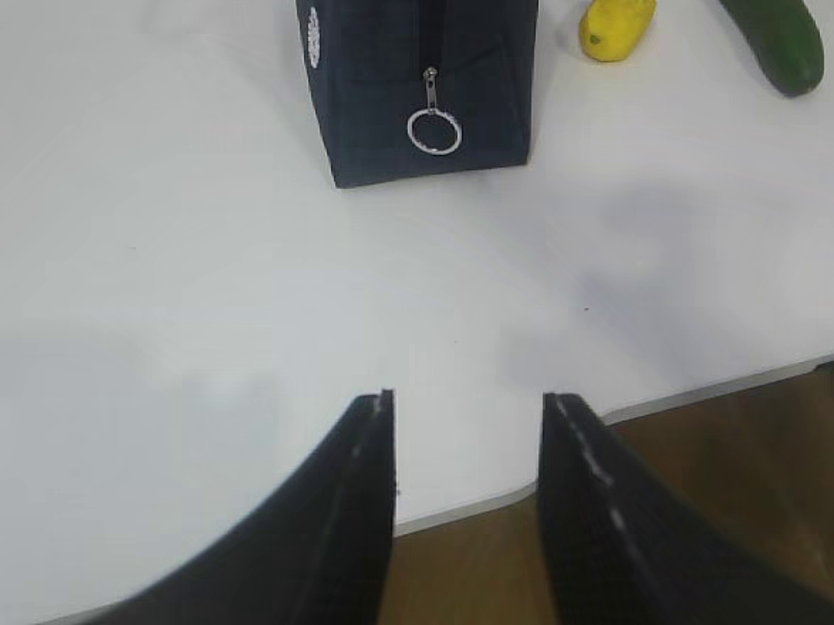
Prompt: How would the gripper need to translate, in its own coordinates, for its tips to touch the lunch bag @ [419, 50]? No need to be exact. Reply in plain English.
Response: Relative to the jaws and in their own frame, the lunch bag @ [419, 50] is 1 inch left, 2 inches up and 10 inches forward.

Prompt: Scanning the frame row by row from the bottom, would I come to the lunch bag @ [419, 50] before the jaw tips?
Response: No.

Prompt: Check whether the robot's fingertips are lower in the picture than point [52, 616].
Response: No.

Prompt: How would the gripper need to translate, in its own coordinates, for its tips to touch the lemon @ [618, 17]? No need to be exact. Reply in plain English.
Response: Relative to the jaws and in their own frame, the lemon @ [618, 17] is 4 inches right, 2 inches up and 16 inches forward.

